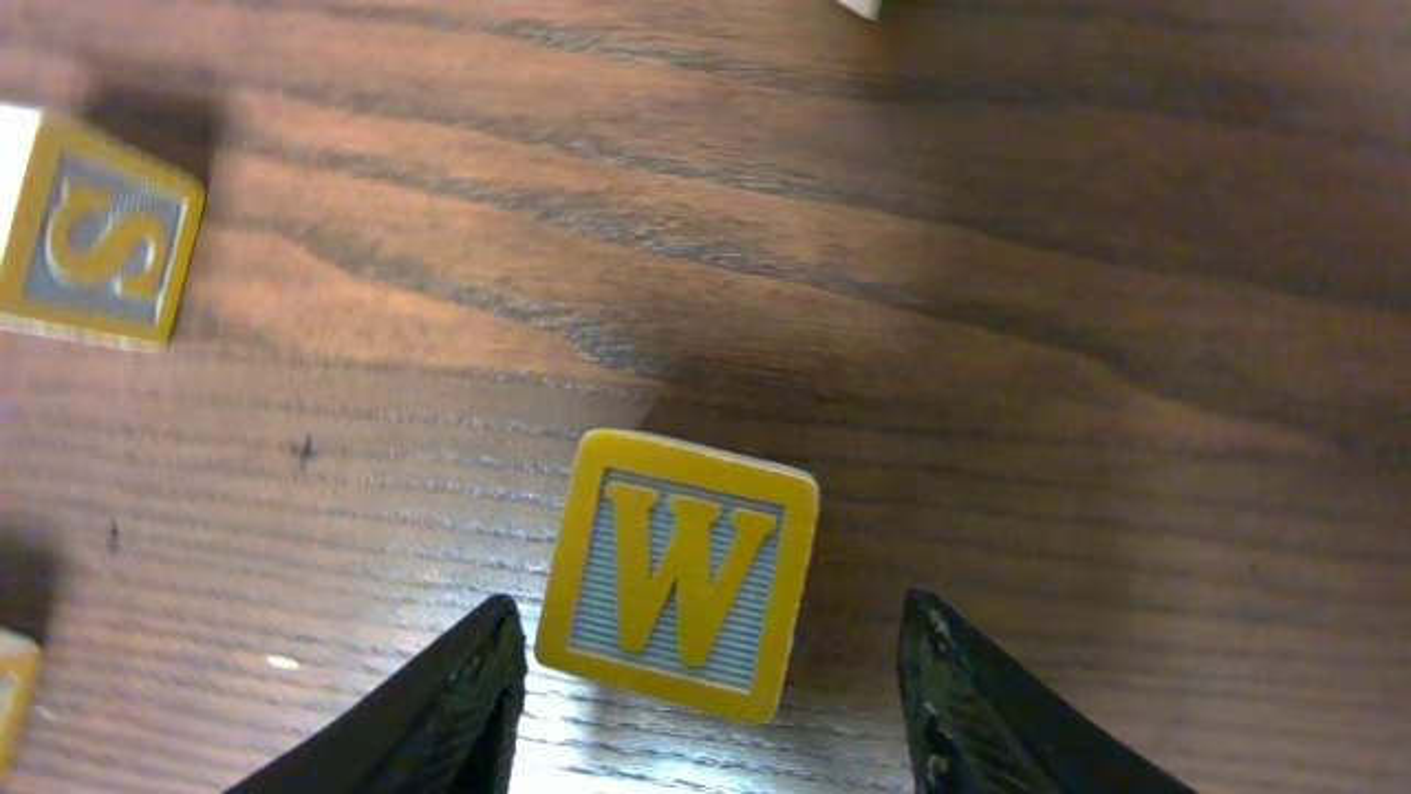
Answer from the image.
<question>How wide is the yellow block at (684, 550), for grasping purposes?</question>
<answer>1.1 in</answer>
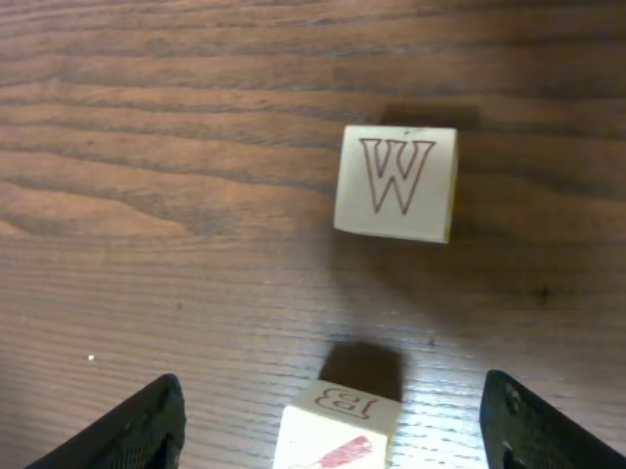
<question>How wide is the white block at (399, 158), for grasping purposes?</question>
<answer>1.2 in</answer>
